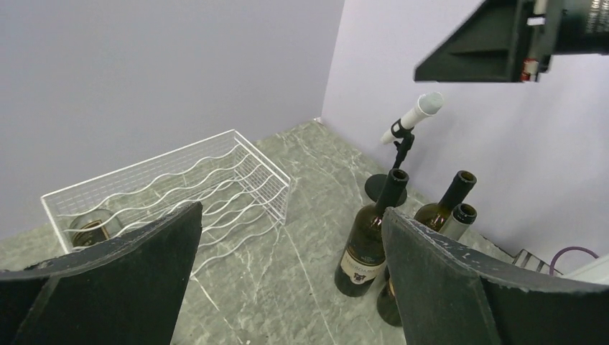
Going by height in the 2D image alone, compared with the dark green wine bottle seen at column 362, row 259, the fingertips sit higher.
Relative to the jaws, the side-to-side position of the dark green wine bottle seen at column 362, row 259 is 0.103 meters to the right.
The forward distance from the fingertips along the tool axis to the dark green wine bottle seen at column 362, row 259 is 0.139 meters.
